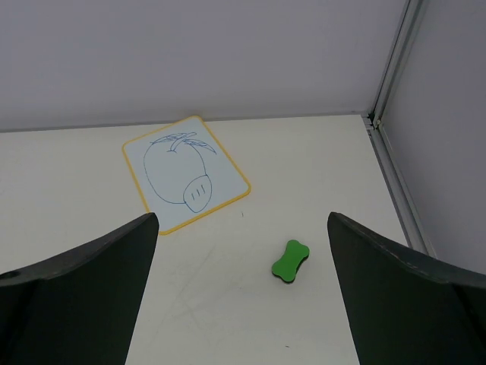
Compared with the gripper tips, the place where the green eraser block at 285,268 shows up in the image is lower.
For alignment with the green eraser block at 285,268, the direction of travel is right.
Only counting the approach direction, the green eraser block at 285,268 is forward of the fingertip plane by 12.4 centimetres.
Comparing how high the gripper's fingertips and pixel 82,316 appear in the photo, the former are higher.
